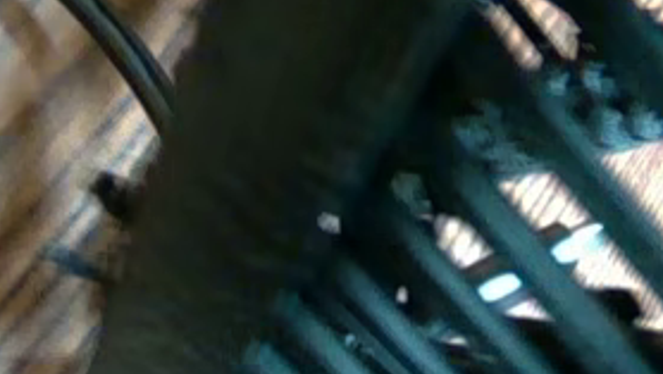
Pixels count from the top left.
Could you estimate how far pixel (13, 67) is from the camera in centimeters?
11.3
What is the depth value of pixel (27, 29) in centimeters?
11.4
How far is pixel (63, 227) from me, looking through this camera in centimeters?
11.8
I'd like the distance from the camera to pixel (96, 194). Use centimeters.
11.9
